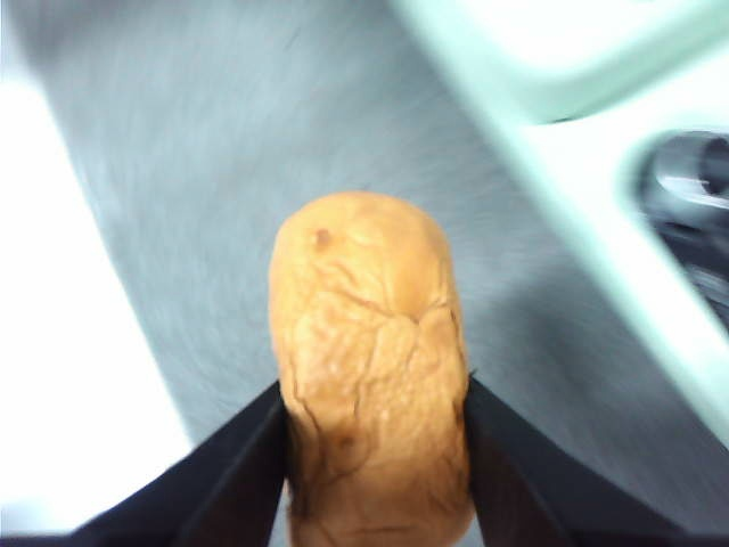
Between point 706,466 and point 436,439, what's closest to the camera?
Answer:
Point 436,439.
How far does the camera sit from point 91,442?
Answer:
266 millimetres.
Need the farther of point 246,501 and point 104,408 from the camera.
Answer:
Point 104,408.
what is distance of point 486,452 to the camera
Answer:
95 millimetres.
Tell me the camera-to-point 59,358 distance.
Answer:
280 millimetres.
